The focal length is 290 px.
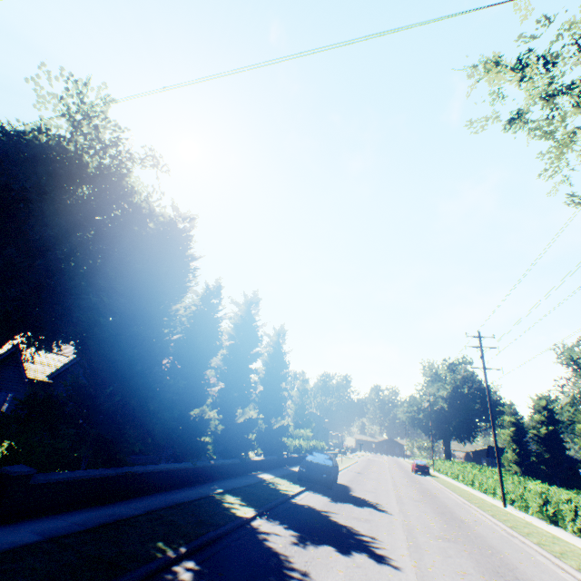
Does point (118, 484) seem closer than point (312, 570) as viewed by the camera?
No

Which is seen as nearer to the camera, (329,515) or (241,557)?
(241,557)

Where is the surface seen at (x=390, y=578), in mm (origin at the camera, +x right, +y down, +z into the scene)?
(2112, 6069, 6117)

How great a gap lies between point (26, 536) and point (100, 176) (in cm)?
1176

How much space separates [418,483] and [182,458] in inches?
950

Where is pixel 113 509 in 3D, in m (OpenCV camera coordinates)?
(-4.47, 5.52, 7.32)

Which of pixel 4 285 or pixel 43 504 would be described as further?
pixel 4 285

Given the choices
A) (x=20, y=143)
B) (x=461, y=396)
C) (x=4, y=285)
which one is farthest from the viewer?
(x=461, y=396)

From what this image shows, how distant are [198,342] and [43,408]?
5.93 meters

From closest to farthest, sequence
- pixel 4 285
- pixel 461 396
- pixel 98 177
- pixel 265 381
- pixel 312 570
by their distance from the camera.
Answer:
1. pixel 312 570
2. pixel 4 285
3. pixel 98 177
4. pixel 265 381
5. pixel 461 396

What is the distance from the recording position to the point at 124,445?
830 cm

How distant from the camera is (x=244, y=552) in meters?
6.33

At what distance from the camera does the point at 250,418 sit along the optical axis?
1672cm

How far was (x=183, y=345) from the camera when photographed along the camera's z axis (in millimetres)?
13609

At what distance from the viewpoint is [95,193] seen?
1220 centimetres

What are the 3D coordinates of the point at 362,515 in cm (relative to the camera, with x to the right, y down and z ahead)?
(279, 868, 1122)

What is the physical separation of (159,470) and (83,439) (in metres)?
2.56

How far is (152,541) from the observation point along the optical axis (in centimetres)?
587

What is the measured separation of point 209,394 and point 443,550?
9.62 meters

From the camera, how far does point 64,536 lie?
5508mm

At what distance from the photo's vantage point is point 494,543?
1019 cm

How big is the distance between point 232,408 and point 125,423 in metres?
8.26

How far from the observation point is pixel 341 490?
1606 cm
